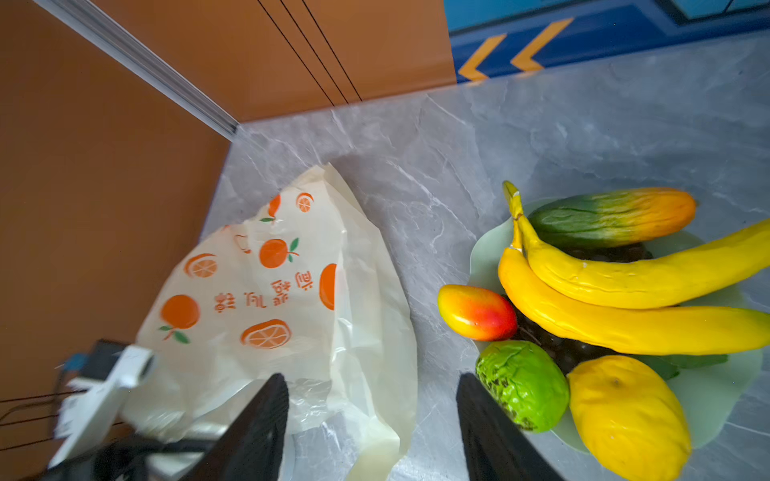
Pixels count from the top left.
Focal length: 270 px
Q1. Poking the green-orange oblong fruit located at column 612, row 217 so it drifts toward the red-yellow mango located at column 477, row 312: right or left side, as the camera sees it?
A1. Right

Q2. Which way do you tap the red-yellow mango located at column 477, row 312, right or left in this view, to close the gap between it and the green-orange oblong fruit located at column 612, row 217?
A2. Right

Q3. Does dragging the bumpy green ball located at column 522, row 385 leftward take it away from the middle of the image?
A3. No

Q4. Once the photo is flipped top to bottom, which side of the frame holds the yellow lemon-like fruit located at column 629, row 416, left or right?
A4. Right

